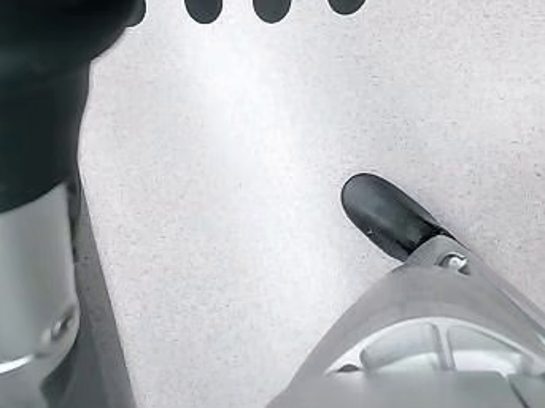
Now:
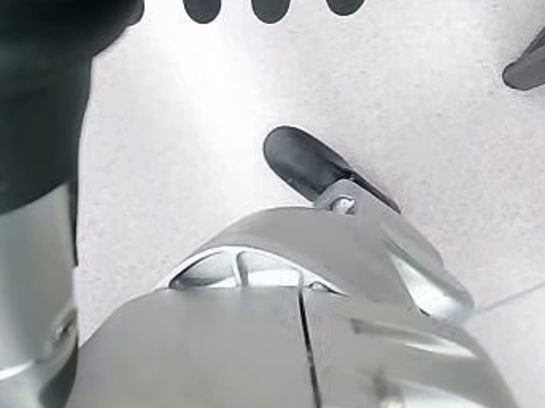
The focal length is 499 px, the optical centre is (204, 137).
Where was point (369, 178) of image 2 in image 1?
[458, 237]
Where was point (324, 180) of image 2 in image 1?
[412, 235]
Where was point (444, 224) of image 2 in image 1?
[542, 297]
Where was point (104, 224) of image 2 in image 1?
[167, 260]
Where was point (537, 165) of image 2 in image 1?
out of view
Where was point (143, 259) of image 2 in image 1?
[206, 302]
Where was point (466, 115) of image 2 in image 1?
out of view
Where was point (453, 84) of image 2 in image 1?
out of view
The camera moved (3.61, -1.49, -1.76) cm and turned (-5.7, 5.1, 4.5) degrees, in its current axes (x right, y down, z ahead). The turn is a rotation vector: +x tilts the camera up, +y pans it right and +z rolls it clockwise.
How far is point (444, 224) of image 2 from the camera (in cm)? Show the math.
In image 1: (542, 297)
Lens distortion: small
With the camera's turn undone = (542, 297) rotated by (5.7, -5.1, -4.5) degrees = (483, 214)
Parallax in x = 483 − 444 = 39 px
Pixels from centre = 483 − 204 = 279 px
Depth = (focal length × move right − pixels from centre × move ahead) / parallax = (499 × 3.61 − 279 × (-1.76)) / 39 = (1801.39 − (-491.04)) / 39 = 2292.43 / 39 = 58.8 cm
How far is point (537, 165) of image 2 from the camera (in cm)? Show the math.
In image 1: out of view, so can't triangulate
Estimated depth ≈ 59.0 cm
